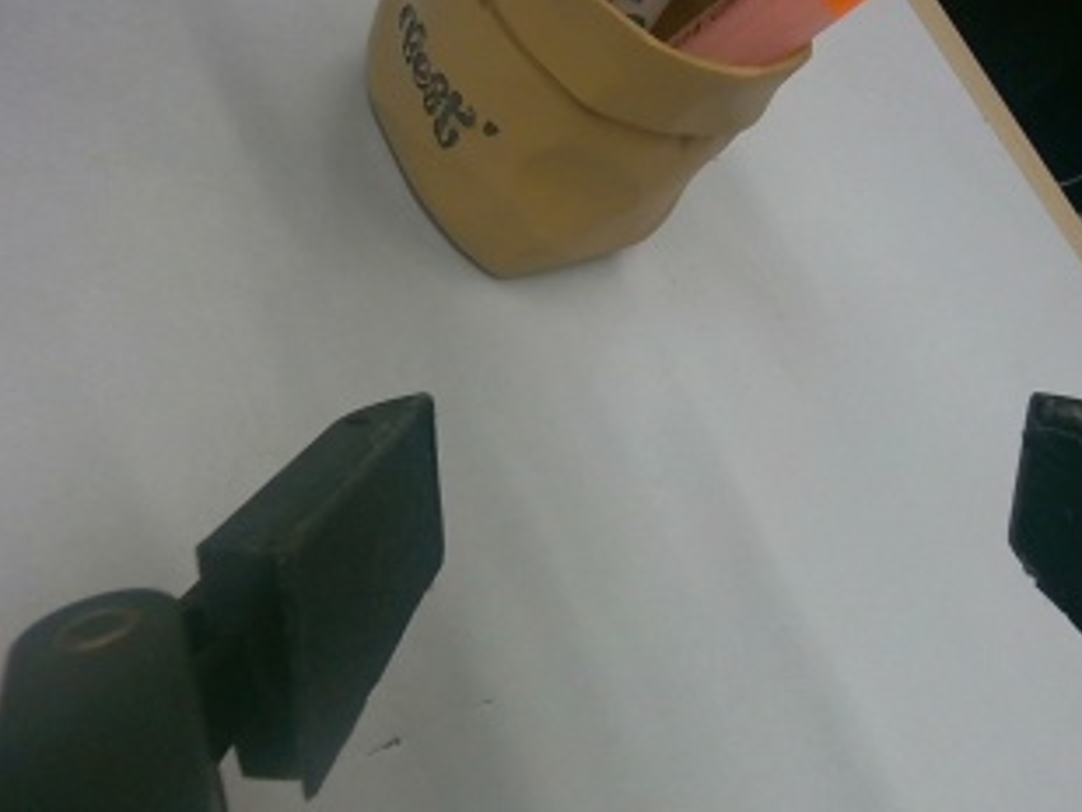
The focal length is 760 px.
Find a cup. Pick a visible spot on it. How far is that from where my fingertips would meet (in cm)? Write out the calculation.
Where the fingertips would meet: at (717, 448), depth ~ 11.2 cm
Cup: at (530, 120), depth ~ 14.4 cm
Forward = object depth - fingertip depth = 14.4 - 11.2 = 3.2 cm
Right of the fingertips ~ -3.3 cm
Down from the fingertips ~ -6.0 cm
Total distance = sqrt(forward**2 + right**2 + down**2) = sqrt(3.2**2 + (-3.3)**2 + (-6.0)**2) = 7.6 cm
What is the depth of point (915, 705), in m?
0.197
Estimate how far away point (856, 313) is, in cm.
25.4
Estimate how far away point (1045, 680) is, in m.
0.226
